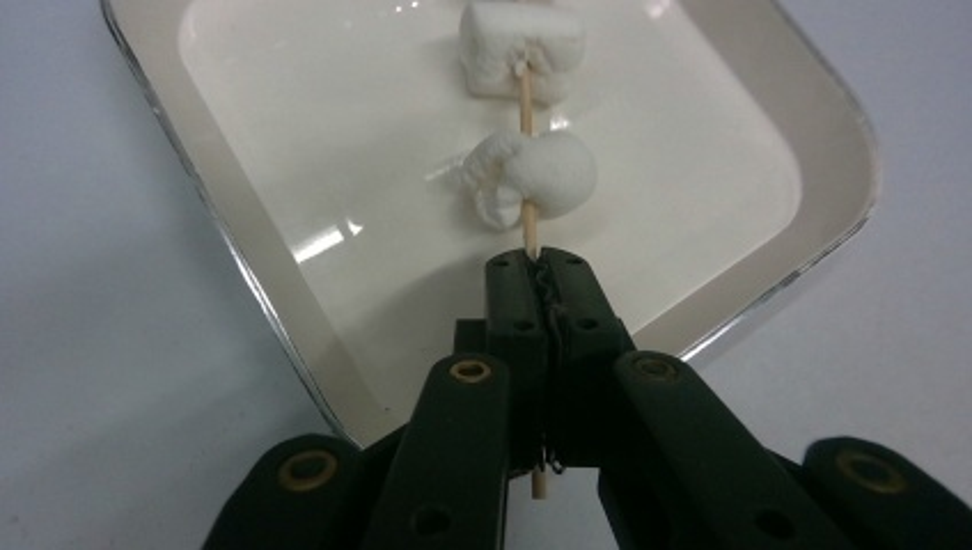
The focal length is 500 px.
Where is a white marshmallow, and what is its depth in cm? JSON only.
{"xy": [514, 33], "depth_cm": 10.1}
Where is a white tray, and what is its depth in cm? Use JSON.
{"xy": [326, 120], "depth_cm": 12.6}
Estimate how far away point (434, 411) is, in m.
0.064
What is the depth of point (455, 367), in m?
0.073
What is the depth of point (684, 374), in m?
0.071
